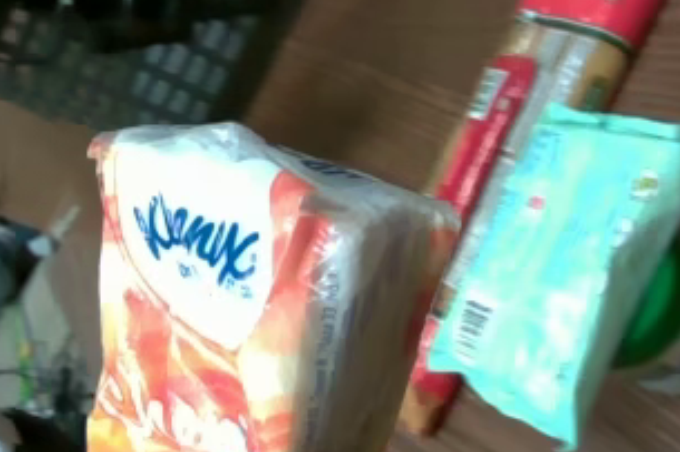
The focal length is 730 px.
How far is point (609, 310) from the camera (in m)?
0.258
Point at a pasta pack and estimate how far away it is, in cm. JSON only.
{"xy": [547, 63], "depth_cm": 40.7}
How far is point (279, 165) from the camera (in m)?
0.097
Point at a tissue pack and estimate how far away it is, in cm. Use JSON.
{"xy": [235, 352], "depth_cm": 9.8}
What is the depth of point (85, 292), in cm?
89.0
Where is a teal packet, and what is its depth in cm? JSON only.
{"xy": [567, 274], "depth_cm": 26.9}
